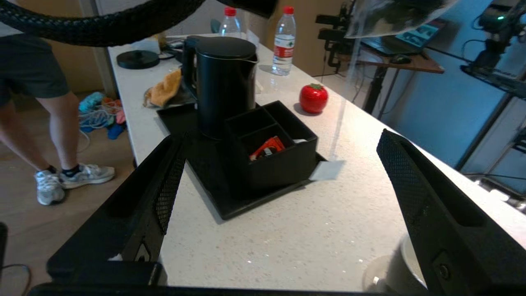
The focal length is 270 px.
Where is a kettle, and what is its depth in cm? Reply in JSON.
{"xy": [220, 79], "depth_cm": 51.4}
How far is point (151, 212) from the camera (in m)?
0.082
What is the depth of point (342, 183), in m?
0.505
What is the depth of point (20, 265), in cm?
119.1
